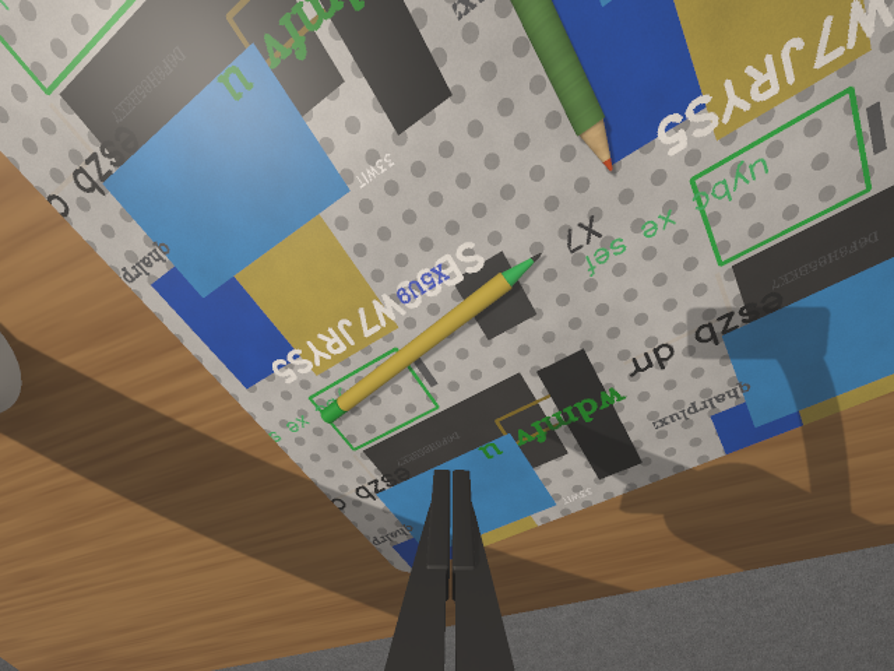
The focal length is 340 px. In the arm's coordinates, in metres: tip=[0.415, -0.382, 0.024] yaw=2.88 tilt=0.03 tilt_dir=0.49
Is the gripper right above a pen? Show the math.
Pen: at (428, 340)
Spot straight below the gripper: (456, 374)
Gap right in the picture ≈ -0.013 m
Gap up in the picture ≈ 0.023 m
Picture right, in the arm's axes = (cos(yaw), sin(yaw)) = (cos(2.88), sin(2.88)) = (-0.966, 0.259)
Picture up, in the arm's axes = (-sin(yaw), cos(yaw)) = (-0.259, -0.966)
Move = gap right * picture right + gap up * picture up = -0.013 * (-0.966, 0.259) + 0.023 * (-0.259, -0.966) = (0.007, -0.026) m
Goal = tip + move = (0.415, -0.382) + (0.007, -0.026) = (0.422, -0.408) m
Distance to move = sqrt(0.007^2 + (-0.026)^2) = 0.027 m
Lined up (within 0.02 m)? 0.027 >= 0.02, so no
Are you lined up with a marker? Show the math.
Marker: at (565, 73)
Spot straight below the gripper: (456, 374)
Gap right in the picture ≈ 0.039 m
Gap up in the picture ≈ 0.133 m
Picture right, in the arm's axes = (cos(yaw), sin(yaw)) = (cos(2.88), sin(2.88)) = (-0.966, 0.259)
Picture up, in the arm's axes = (-sin(yaw), cos(yaw)) = (-0.259, -0.966)
Move = gap right * picture right + gap up * picture up = 0.039 * (-0.966, 0.259) + 0.133 * (-0.259, -0.966) = (-0.072, -0.118) m
Goal = tip + move = (0.415, -0.382) + (-0.072, -0.118) = (0.343, -0.500) m
Distance to move = sqrt((-0.072)^2 + (-0.118)^2) = 0.138 m
Lined up (within 0.02 m)? 0.138 >= 0.02, so no
